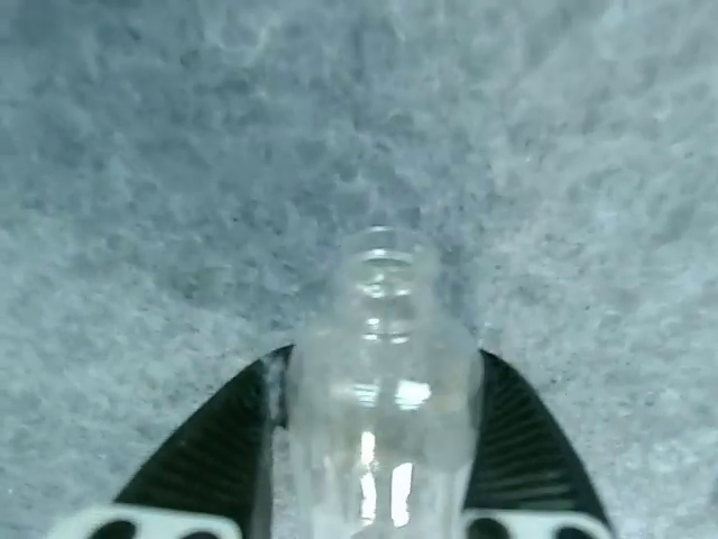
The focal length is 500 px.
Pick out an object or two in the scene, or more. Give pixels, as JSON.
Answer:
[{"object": "clear bottle", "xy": [381, 417]}]

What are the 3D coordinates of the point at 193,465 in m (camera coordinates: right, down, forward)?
(-0.030, 0.032, 0.084)

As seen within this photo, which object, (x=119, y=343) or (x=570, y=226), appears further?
(x=119, y=343)

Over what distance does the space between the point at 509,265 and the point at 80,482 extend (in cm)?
15.4

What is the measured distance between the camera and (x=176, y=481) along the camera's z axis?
0.265ft

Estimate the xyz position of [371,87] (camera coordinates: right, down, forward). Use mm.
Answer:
(0, -36, 99)

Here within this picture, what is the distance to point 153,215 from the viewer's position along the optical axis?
0.381 ft

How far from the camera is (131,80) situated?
4.02 inches

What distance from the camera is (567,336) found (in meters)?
0.124

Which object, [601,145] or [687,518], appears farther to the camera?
[687,518]

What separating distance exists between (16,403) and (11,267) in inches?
1.95

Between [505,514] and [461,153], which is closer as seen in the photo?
[505,514]

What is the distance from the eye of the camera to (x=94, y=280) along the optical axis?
126mm

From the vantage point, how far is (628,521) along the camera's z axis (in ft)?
0.505

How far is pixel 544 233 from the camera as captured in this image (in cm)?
11.1

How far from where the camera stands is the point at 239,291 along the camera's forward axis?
0.408 feet

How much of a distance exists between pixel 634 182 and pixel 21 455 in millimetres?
192

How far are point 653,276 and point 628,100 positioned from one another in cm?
4.1
